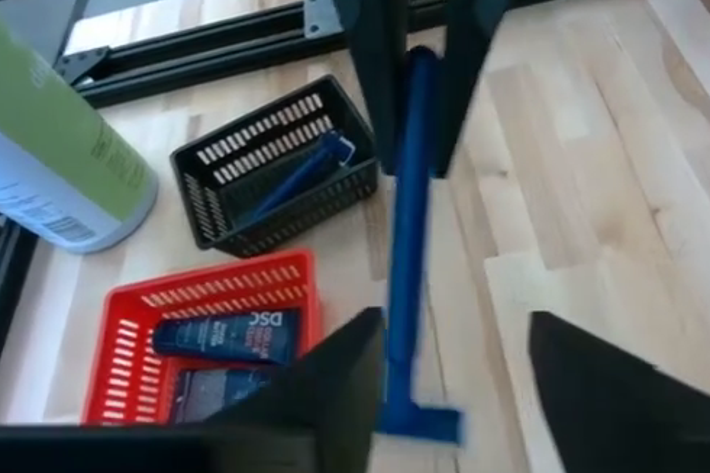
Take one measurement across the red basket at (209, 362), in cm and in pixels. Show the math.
Physical size ≈ 15.4 cm
Opposite edges: (94, 365), (321, 319)
Size in pixels = √((321 - 94)² + (365 - 319)²) = 232 px
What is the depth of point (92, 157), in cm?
37.1
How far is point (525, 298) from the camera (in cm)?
33.8
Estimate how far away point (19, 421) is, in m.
0.355
